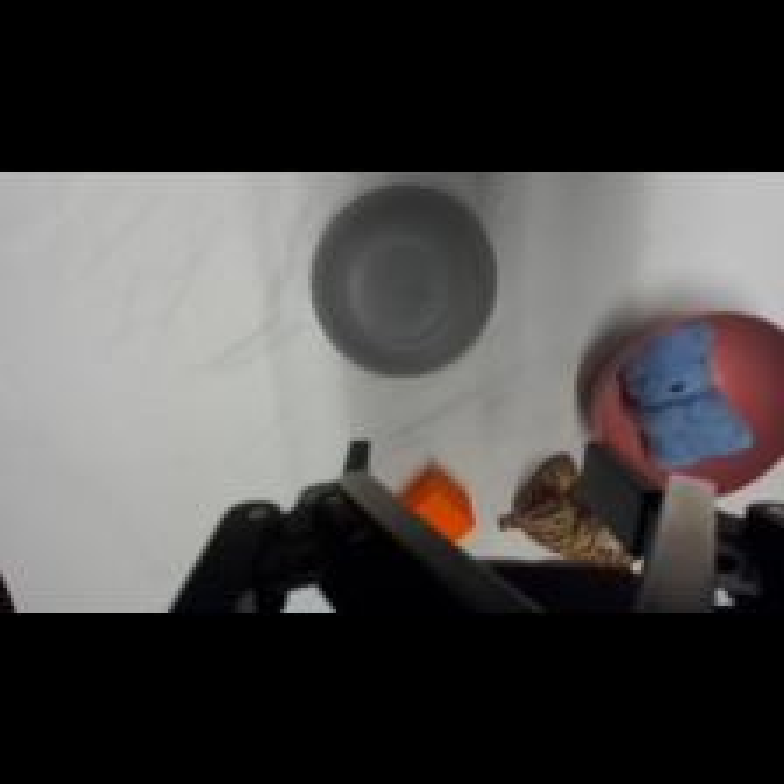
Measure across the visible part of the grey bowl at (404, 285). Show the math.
Physical size ~ 15.8 cm
Edges: (313, 281), (495, 281)
Size in pixels = 495 - 313 = 182 px
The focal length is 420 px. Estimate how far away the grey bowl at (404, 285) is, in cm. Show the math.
Distance = focal length * physical size / size in pixels = 420 * 15.8 / 182 = 36.5 cm
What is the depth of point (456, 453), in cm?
45.3
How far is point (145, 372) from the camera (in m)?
0.434
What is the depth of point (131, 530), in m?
0.494
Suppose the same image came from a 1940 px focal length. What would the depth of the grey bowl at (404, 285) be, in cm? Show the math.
Distance = focal length * physical size / size in pixels = 1940 * 15.8 / 182 = 168.4 cm
